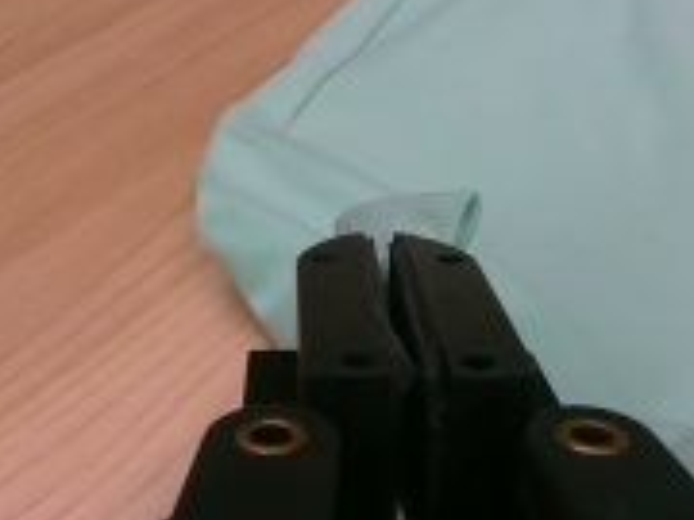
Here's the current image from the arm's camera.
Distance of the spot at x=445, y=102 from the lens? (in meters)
0.197 metres.

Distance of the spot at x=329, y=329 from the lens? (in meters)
0.092 metres.

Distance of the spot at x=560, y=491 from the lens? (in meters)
0.069 metres.

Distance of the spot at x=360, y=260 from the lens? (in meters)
0.118 metres.

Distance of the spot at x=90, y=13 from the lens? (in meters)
0.226 metres.

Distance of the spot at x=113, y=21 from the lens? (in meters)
0.224 metres.

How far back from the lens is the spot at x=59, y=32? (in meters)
0.224 metres.

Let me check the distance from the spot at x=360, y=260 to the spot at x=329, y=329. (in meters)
0.027 metres.

